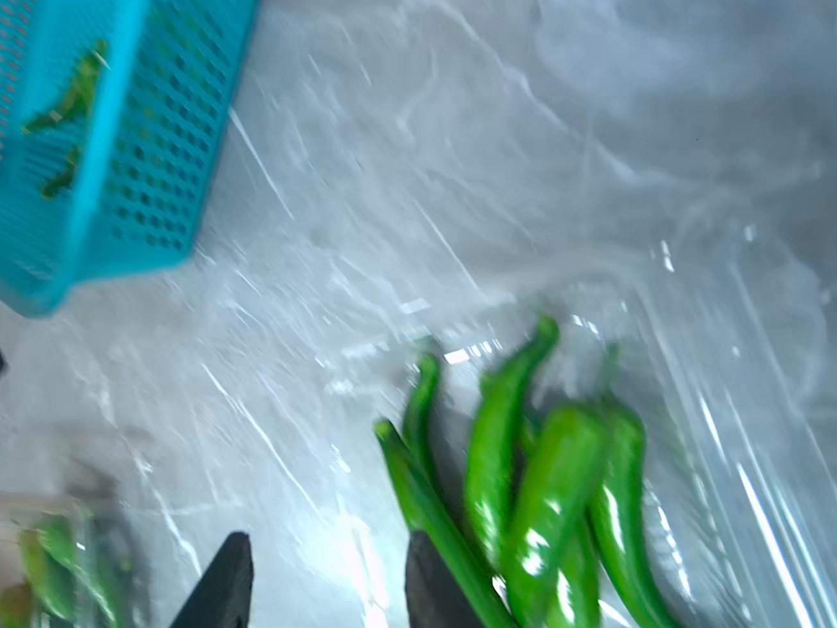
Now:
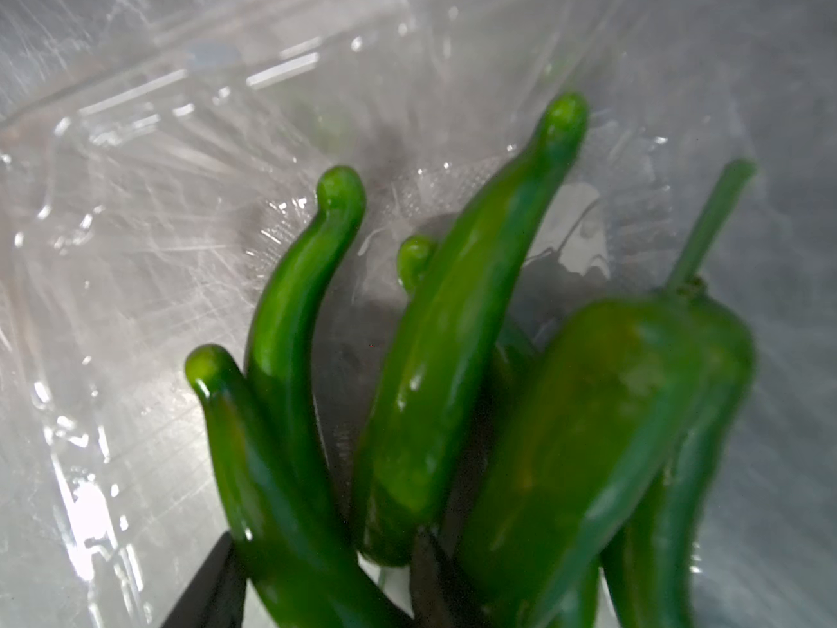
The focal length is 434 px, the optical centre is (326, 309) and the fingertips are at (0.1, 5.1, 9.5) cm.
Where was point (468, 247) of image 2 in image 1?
[502, 389]
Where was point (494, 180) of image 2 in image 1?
[515, 355]
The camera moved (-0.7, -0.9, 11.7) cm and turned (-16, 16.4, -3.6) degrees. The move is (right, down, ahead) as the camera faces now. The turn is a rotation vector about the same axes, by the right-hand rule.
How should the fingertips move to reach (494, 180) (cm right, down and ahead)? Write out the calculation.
Match in image 1: (515, 355)
Lens distortion: small
Corrected for the turn = (515, 355) rotated by (16, -16.4, 3.6) degrees = (381, 241)
Shift in x = 381 − 494 = -113 px
Pixels from centre = 381 − 326 = 55 px
Depth = (focal length × move right − pixels from centre × move ahead) / shift = (434 × (-0.7) − 55 × 11.7) / (-113) = (-303.8 − 643.5) / (-113) = -947.3 / (-113) = 8.4 cm
Right of the camera ≈ 3.3 cm
Down from the camera ≈ -2.3 cm
Offset = (right, down, depth) − fingertips = (3.3, -2.3, 8.4) − (0.1, 5.1, 9.5) = (3.2, -7.4, -1.1) cm
Would the fingertips close on that exact spot? no
